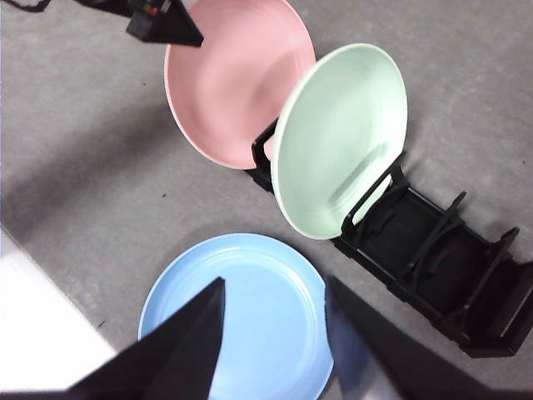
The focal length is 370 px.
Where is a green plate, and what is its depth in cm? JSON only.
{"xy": [341, 127], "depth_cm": 40.7}
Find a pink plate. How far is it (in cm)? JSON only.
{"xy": [228, 87], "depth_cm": 45.0}
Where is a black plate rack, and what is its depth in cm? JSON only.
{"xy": [463, 281], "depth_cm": 41.8}
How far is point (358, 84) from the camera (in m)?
0.390
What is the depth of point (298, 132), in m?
0.354
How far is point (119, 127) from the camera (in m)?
0.508
